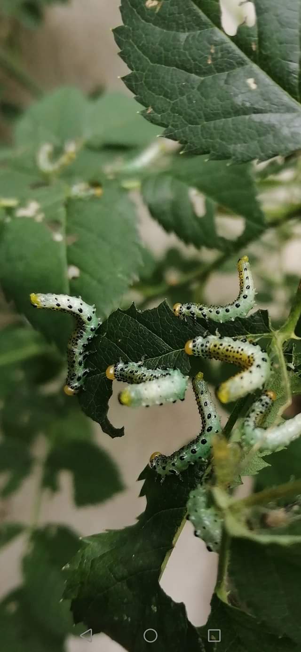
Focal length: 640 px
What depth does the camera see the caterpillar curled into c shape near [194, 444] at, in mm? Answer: 97
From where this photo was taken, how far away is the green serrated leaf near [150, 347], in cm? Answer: 10.1
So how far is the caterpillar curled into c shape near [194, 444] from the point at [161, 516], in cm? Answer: 1.2
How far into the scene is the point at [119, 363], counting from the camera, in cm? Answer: 10.1
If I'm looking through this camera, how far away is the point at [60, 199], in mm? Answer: 150
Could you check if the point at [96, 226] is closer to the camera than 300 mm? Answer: yes
